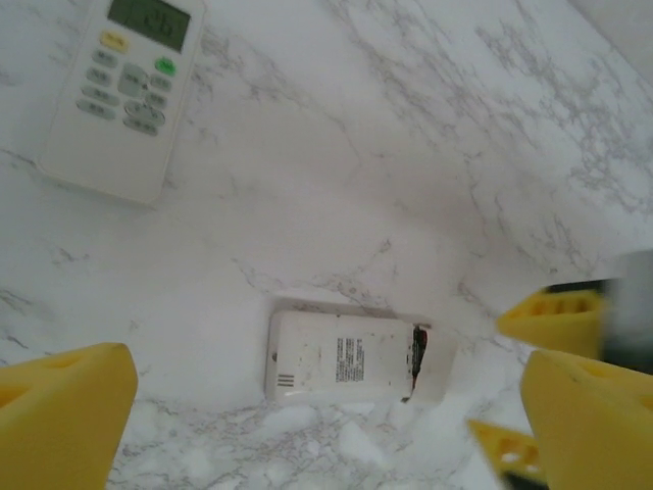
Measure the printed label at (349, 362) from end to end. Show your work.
Real span ~ 2.5 cm
Endpoints: (349, 338), (349, 381)
Span in the image = 381 - 338 = 43 px
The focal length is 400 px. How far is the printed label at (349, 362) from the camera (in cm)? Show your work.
Depth = focal length * real span / span in the image = 400 * 2.5 / 43 = 23.3 cm
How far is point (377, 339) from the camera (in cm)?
25.6
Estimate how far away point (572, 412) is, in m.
0.08
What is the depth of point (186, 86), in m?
0.22
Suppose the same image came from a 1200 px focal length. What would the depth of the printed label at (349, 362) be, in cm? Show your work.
Depth = focal length * real span / span in the image = 1200 * 2.5 / 43 = 69.8 cm
